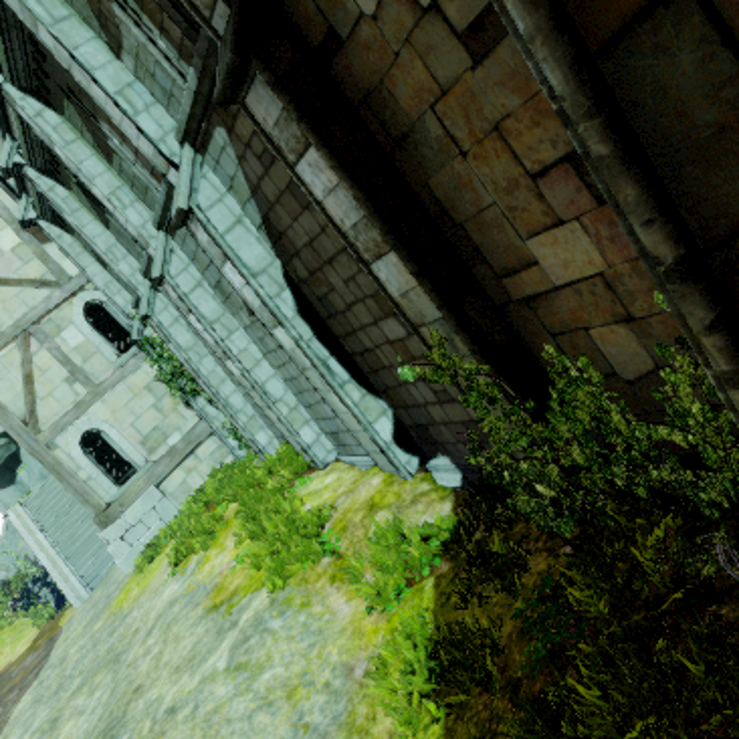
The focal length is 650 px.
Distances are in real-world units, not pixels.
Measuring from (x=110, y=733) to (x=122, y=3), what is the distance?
950 centimetres

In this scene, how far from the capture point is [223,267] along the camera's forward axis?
360 inches

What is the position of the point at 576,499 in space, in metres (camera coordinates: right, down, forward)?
(1.74, 1.08, 5.52)

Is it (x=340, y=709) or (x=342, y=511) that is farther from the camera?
(x=342, y=511)

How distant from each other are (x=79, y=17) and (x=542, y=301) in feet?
23.8

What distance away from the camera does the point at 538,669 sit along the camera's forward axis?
15.1 feet

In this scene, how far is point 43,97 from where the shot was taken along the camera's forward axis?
11.4 metres

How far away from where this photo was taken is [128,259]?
15.2 m

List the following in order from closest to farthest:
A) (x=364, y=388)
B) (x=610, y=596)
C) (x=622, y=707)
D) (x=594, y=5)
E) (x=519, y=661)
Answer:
(x=594, y=5) → (x=622, y=707) → (x=610, y=596) → (x=519, y=661) → (x=364, y=388)

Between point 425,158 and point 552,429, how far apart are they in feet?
8.17

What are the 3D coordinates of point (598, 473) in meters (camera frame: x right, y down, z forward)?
(1.94, 0.86, 5.55)

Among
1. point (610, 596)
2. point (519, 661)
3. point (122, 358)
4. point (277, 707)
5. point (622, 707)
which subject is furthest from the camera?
point (122, 358)

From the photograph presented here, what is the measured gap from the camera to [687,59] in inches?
60.6

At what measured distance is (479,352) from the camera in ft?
18.6

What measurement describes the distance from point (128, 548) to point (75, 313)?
6.87 meters

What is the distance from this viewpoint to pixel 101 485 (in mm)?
18641

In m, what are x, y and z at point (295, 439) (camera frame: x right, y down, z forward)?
(-1.42, 1.30, 12.54)

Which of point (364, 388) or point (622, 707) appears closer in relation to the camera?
point (622, 707)

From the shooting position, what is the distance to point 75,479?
722 inches

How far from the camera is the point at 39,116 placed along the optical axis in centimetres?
1139

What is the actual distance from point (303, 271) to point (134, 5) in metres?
3.67

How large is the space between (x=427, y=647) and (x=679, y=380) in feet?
11.3

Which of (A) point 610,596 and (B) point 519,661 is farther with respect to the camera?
(B) point 519,661
